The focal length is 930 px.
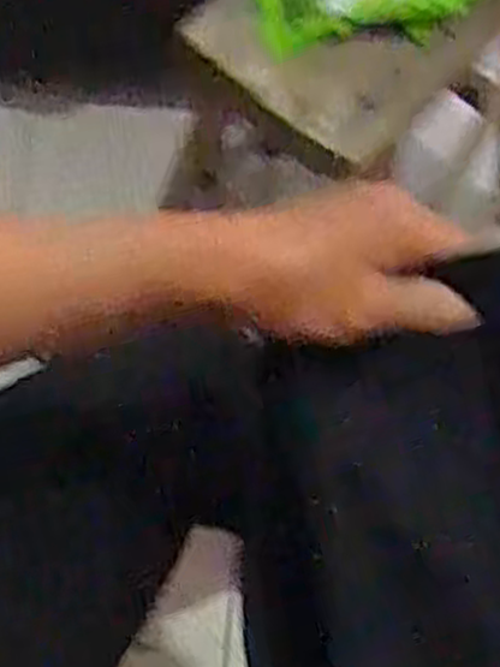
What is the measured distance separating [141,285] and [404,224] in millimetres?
112

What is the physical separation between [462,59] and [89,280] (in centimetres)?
49.5

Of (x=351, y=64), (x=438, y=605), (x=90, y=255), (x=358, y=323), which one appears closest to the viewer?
(x=90, y=255)

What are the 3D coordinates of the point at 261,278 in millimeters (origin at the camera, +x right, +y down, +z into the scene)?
(4, -22, 376)

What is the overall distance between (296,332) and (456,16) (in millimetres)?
454

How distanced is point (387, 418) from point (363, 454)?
0.076ft

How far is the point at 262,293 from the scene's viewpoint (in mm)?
380

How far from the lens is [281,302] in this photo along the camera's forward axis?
0.38 meters

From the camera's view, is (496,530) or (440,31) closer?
(496,530)

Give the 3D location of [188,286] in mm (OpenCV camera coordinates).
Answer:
(-24, -18, 369)

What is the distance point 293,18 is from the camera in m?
0.71

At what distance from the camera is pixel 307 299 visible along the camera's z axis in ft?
1.26

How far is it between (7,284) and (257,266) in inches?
3.84

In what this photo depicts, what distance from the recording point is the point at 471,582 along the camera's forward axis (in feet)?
1.59

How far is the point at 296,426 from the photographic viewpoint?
1.647 ft

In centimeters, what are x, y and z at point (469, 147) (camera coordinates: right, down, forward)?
(20.2, -17.1, 89.2)

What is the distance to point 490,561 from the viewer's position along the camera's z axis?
487 millimetres

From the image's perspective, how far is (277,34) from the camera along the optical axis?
2.360 ft

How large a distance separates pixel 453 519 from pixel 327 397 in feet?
0.31

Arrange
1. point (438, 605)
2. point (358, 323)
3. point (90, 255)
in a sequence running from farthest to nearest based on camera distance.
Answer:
point (438, 605), point (358, 323), point (90, 255)

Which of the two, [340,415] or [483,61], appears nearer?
[340,415]

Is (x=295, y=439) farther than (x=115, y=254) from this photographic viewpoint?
Yes

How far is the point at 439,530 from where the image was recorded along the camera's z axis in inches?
19.57
